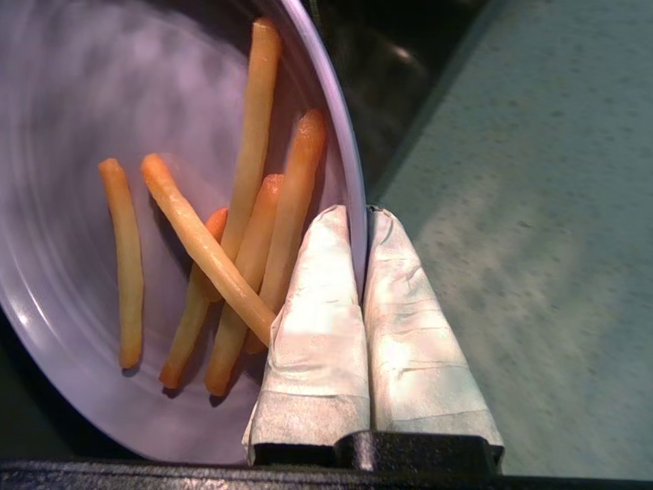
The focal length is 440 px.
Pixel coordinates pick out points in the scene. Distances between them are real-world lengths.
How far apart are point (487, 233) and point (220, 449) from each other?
0.505 feet

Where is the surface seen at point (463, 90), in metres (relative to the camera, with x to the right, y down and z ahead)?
(0.063, -0.071, 0.203)

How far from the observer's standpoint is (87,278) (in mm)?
194

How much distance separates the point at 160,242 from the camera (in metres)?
0.184

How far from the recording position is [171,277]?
0.186m

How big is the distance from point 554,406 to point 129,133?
237 millimetres

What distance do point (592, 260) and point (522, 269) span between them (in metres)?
0.029

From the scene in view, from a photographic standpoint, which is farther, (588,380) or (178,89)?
(588,380)

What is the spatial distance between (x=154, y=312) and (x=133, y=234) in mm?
36

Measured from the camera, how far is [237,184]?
15.1cm

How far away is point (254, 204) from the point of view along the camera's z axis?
0.152 meters

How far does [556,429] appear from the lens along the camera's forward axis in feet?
0.737

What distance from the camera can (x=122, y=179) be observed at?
0.179 meters

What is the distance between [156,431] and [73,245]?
3.52 inches

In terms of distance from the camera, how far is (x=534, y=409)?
8.92 inches

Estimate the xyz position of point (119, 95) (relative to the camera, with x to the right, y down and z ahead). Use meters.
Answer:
(-0.082, -0.059, 0.170)

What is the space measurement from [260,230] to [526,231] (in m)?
0.131

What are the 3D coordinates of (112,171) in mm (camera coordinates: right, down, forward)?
(-88, -30, 177)

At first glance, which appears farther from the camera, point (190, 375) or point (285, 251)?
point (190, 375)

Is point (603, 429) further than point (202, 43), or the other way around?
point (603, 429)

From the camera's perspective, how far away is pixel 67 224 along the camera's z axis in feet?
0.625
